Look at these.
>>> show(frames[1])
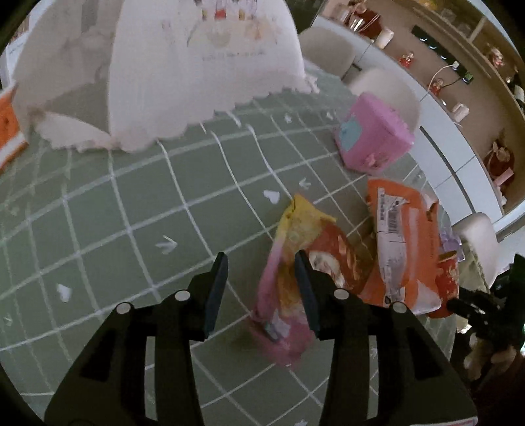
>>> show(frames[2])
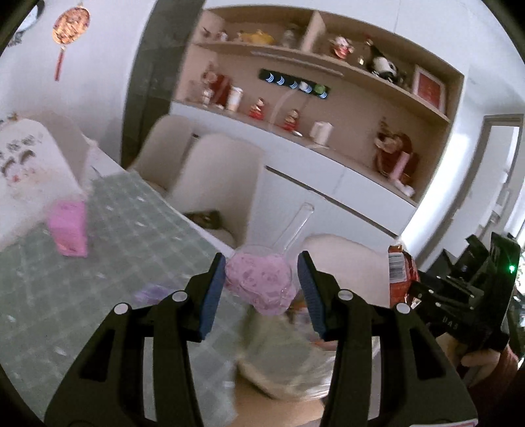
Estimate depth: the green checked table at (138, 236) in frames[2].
Depth: 38.8 cm.
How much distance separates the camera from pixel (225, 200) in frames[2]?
The camera is 101.2 cm from pixel (225, 200) in frames[2].
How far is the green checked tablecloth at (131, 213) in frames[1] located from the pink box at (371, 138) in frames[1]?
25.2 cm
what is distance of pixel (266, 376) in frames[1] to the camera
10.9 cm or so.
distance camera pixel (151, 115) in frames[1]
It's about 16.4 cm away.
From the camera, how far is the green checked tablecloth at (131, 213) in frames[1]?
Its depth is about 13.2 cm.
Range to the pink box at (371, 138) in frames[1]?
19.8 cm or so.
